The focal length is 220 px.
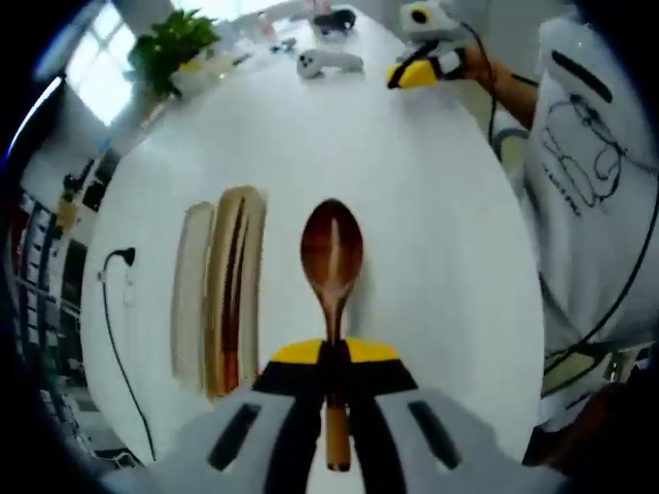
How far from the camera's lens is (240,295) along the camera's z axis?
188 mm

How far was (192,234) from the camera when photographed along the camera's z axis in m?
0.245

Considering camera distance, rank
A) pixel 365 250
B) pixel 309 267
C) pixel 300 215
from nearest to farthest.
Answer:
pixel 309 267 → pixel 365 250 → pixel 300 215

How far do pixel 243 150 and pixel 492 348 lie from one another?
0.386m

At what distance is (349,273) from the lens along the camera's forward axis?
4.86 inches

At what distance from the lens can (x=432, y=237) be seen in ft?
0.593

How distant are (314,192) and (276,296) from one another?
0.369 feet

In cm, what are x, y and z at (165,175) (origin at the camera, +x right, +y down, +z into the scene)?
(-34.9, -14.3, 32.5)

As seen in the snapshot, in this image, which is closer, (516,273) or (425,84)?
(516,273)

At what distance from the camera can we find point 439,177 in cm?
19.9

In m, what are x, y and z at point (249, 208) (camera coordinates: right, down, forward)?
(-0.086, -0.037, 0.205)

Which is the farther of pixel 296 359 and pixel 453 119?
pixel 453 119

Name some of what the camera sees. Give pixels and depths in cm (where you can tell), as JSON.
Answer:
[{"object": "white controller", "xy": [330, 62], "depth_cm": 29.2}, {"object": "person", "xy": [587, 165]}, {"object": "potted plant", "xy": [176, 46]}, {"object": "pale lid", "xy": [189, 294], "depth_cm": 21.5}, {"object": "long wooden cutlery case", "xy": [236, 288], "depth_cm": 19.0}, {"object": "dark wooden spoon", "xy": [331, 250], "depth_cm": 12.9}]

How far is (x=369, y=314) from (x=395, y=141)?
0.192 meters

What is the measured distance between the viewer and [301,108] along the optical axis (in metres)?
0.285

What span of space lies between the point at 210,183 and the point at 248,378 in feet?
0.856

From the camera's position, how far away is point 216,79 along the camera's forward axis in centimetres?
47.6

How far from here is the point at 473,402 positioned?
0.122m
